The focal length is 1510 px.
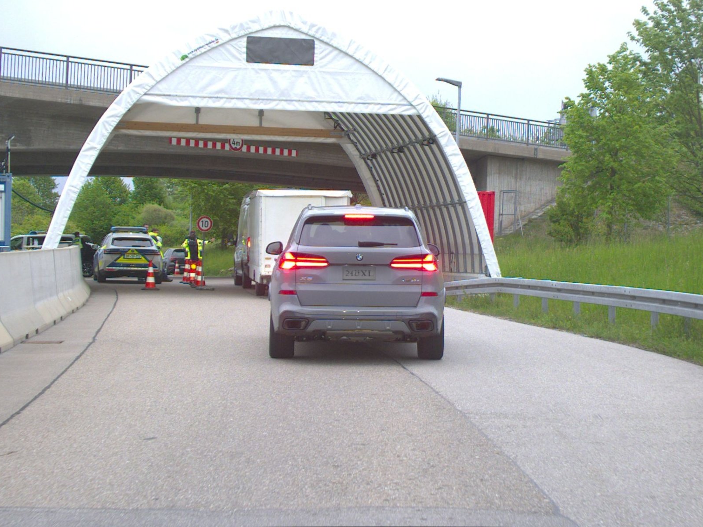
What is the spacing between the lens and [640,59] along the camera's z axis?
46.7 m

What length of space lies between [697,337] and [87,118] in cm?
3797

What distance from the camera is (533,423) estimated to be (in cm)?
1190

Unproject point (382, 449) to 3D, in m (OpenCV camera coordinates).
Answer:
(0.21, 1.27, 10.40)

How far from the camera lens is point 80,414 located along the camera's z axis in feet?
39.9

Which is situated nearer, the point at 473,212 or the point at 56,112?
the point at 473,212

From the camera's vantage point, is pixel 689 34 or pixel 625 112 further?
pixel 689 34

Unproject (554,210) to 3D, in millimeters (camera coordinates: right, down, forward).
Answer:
(9064, -2359, 66956)

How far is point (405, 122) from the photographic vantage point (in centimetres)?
4013

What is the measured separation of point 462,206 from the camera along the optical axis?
128 ft

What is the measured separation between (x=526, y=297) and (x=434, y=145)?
9.21m

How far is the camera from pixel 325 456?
10.1 metres

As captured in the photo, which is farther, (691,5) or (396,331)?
(691,5)

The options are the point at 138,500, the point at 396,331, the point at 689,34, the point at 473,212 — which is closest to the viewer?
the point at 138,500

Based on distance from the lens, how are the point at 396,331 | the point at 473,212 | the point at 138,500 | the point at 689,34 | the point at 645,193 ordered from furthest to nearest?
the point at 689,34, the point at 645,193, the point at 473,212, the point at 396,331, the point at 138,500

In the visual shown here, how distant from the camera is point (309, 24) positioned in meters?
35.3

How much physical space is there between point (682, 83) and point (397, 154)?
12788mm

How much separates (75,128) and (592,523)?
47828 mm

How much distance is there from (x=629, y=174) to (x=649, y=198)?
5.88 ft

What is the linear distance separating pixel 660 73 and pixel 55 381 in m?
40.4

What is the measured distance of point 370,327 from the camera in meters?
15.9

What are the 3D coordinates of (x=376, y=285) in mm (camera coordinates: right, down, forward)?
(267, 235, 15955)

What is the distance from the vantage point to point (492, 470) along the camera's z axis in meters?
9.65
